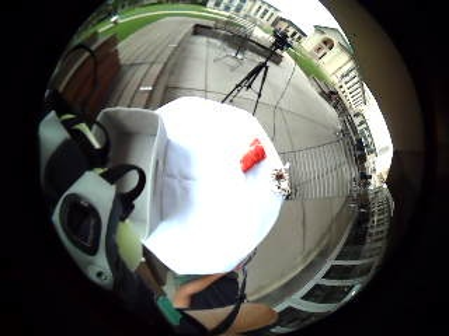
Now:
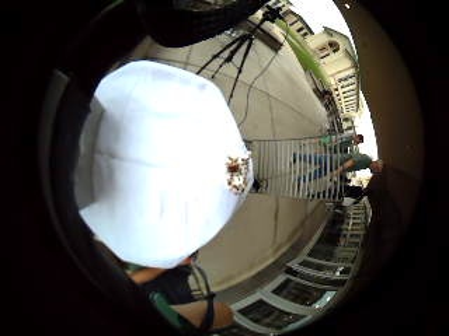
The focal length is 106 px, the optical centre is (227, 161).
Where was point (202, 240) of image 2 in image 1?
[257, 240]
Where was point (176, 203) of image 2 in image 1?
[240, 211]
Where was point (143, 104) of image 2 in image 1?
[207, 138]
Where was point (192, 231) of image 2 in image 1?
[251, 233]
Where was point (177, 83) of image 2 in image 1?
[228, 120]
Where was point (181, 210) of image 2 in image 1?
[244, 217]
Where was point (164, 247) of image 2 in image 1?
[228, 250]
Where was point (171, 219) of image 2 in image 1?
[237, 224]
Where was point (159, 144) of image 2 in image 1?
[225, 169]
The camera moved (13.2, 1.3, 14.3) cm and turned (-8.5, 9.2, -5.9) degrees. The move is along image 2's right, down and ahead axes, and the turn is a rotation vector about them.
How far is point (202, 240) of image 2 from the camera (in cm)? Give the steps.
Same point in image 1: (257, 240)
Lens distortion: too large to triangulate
Depth by eye ≈ 35.4 cm
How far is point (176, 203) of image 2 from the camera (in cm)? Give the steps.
Same point in image 1: (240, 211)
Lens distortion: too large to triangulate
Depth by eye ≈ 31.1 cm
